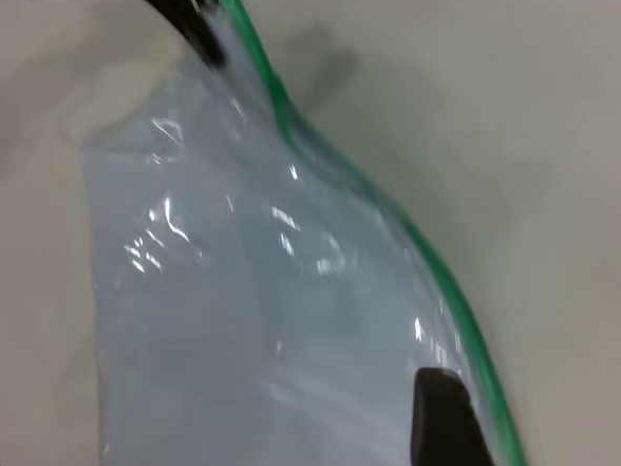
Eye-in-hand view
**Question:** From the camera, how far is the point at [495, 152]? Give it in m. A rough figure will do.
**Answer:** ~0.40 m

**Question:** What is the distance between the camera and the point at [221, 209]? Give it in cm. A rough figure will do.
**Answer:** ~43 cm

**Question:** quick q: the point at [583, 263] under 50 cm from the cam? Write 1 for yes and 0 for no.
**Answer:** 1

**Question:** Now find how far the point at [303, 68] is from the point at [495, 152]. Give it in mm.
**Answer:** ~152 mm

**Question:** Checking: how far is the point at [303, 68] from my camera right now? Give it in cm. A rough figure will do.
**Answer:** ~46 cm

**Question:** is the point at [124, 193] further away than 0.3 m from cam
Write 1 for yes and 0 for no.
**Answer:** 1

